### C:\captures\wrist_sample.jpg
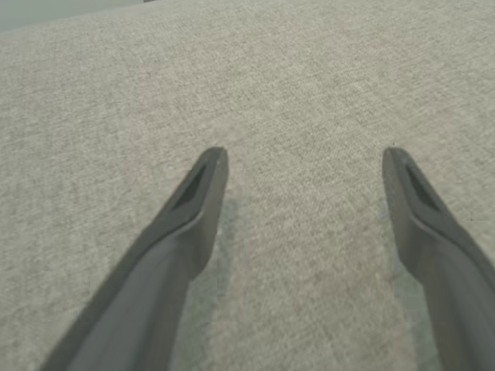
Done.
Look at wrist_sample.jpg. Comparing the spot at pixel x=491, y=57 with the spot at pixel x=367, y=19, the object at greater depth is the spot at pixel x=367, y=19.
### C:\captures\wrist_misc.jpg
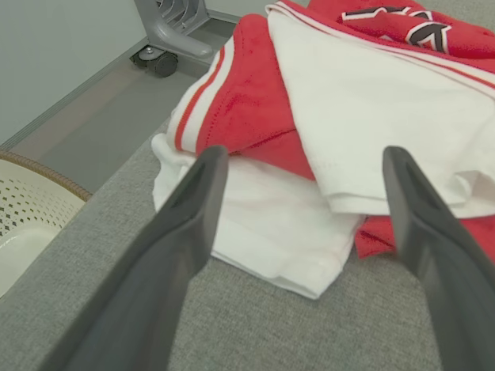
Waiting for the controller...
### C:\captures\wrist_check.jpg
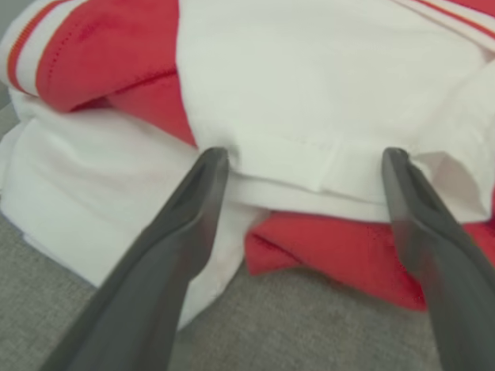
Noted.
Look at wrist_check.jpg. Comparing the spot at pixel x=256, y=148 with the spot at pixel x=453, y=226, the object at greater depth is the spot at pixel x=256, y=148.
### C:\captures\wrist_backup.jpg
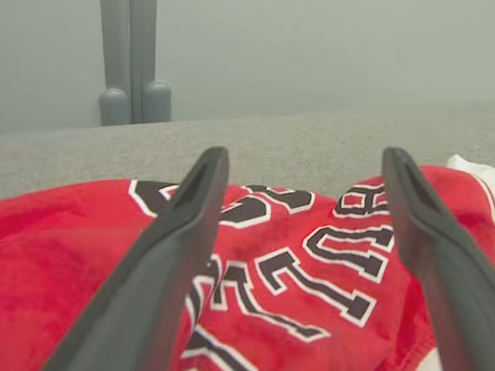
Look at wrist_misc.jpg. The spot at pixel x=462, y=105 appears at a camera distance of 16.2 centimetres.
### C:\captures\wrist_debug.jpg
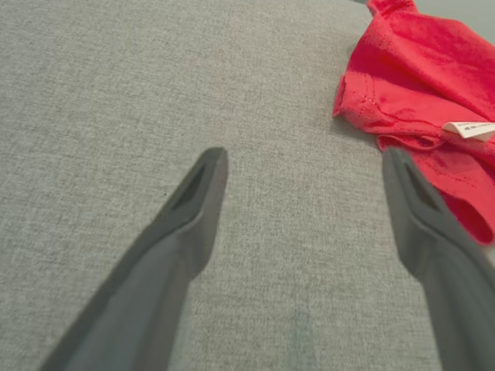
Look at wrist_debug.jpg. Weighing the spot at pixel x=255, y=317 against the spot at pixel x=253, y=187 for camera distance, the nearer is the spot at pixel x=255, y=317.
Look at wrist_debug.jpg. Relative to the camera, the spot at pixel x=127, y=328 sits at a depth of 6.8 centimetres.
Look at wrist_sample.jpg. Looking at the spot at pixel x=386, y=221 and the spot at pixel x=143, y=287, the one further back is the spot at pixel x=386, y=221.
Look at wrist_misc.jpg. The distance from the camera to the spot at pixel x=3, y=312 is 20.2 centimetres.
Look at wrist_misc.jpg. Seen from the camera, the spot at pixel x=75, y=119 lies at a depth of 80.0 centimetres.
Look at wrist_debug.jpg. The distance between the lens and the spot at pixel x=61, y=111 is 19.1 centimetres.
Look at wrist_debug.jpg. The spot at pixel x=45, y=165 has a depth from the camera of 17.3 centimetres.
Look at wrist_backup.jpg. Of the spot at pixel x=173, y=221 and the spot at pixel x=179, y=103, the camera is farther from the spot at pixel x=179, y=103.
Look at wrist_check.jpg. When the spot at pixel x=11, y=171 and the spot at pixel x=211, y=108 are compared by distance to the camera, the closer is the spot at pixel x=211, y=108.
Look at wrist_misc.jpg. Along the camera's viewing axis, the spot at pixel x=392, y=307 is 15.7 centimetres out.
